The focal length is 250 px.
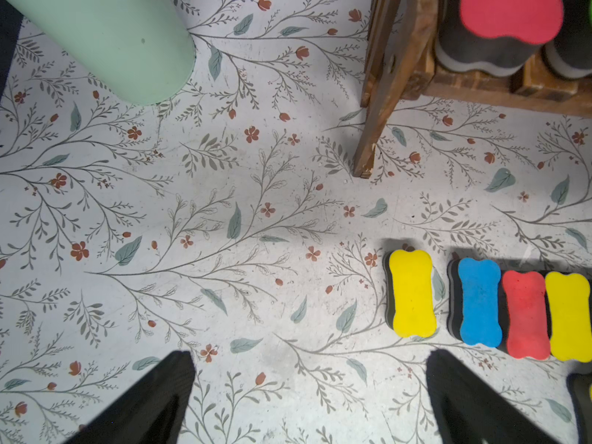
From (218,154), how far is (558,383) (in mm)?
388

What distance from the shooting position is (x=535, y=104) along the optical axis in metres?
0.116

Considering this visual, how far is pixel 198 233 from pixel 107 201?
0.337ft

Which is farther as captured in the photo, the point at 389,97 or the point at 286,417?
the point at 286,417

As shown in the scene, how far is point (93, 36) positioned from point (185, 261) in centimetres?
18.7

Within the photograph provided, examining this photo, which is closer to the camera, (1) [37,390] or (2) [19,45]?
(1) [37,390]

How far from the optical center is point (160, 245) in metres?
0.258

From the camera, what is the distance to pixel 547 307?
211 mm

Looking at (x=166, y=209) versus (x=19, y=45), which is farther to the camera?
(x=19, y=45)

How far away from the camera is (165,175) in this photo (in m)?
0.268

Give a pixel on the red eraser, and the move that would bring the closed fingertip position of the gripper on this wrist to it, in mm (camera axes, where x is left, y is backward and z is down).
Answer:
(510, 17), offset (-75, 6, -121)

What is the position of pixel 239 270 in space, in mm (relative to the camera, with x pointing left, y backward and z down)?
(55, -250, 45)

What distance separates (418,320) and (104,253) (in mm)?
309

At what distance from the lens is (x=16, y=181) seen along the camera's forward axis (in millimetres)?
276

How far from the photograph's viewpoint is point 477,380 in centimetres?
7.5

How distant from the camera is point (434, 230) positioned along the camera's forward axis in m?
0.244

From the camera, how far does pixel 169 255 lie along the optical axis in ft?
0.839

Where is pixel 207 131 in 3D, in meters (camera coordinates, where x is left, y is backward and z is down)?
(0.095, -0.272, -0.091)
